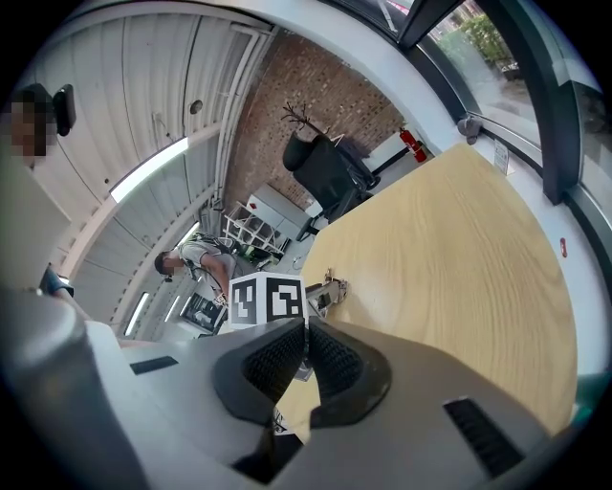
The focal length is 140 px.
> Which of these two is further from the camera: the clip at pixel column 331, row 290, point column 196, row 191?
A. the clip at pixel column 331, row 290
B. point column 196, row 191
B. point column 196, row 191
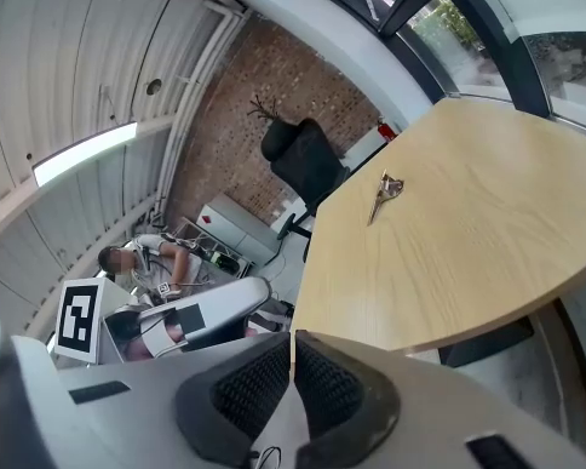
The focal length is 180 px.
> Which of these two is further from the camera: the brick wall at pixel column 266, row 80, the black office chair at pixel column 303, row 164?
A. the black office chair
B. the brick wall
B. the brick wall
